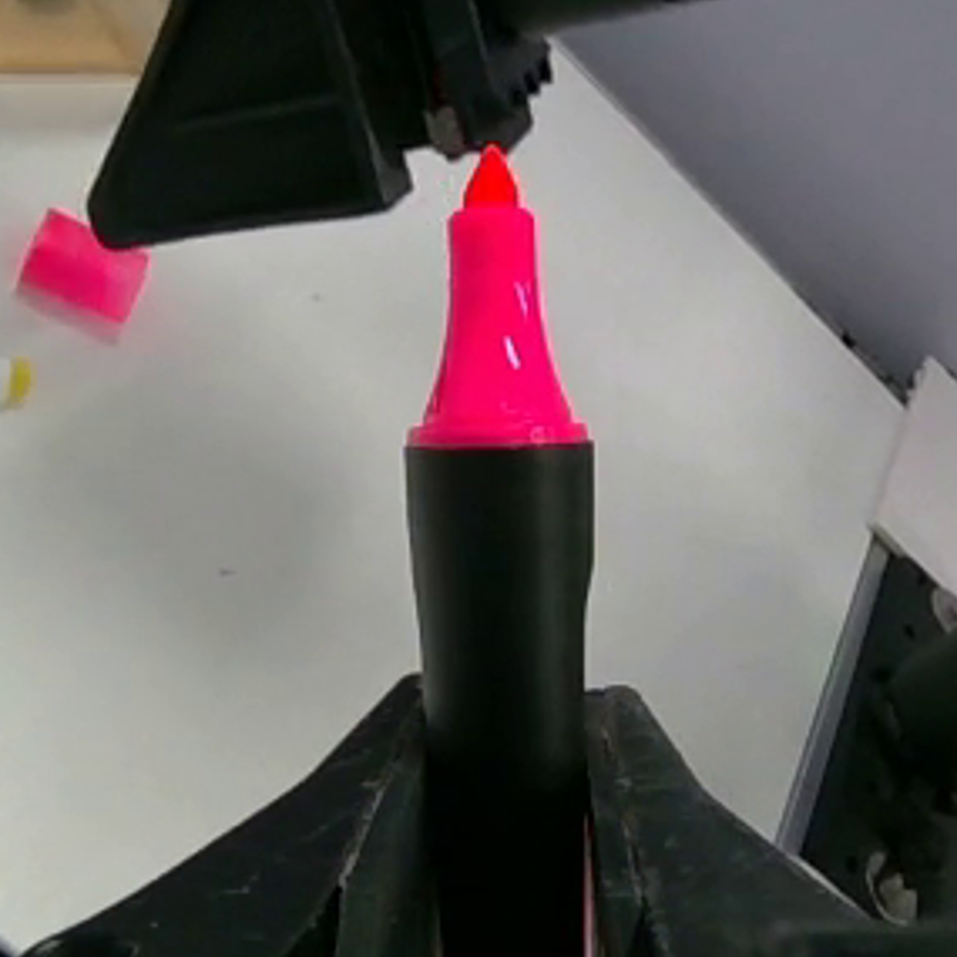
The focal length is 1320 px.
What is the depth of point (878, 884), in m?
0.46
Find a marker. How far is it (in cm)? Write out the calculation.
Position in the image: (498, 461)
Opposite edges: (424, 703), (582, 703)
Size in the image = 582 − 424 = 158 px
Real size ≈ 1.4 cm
Distance from the camera = focal length × real size / size in the image = 1320 × 1.4 / 158 = 11.7 cm
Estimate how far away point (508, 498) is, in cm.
11.4
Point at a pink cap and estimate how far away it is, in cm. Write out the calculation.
Position in the image: (72, 266)
Opposite edges: (33, 248), (139, 289)
Size in the image = √((139 − 33)² + (289 − 248)²) = 114 px
Real size ≈ 3.0 cm
Distance from the camera = focal length × real size / size in the image = 1320 × 3.0 / 114 = 34.7 cm
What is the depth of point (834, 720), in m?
0.50
